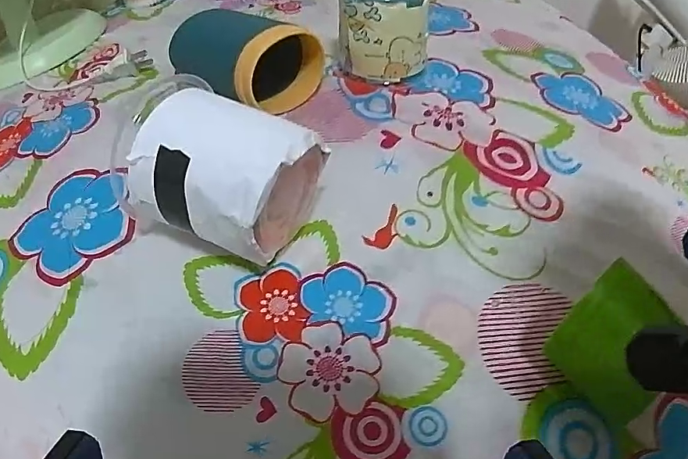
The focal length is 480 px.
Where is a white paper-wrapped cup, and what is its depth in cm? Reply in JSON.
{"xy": [213, 167], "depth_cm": 18.2}
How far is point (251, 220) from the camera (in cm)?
18.0
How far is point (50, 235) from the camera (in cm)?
25.6
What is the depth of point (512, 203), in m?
0.24
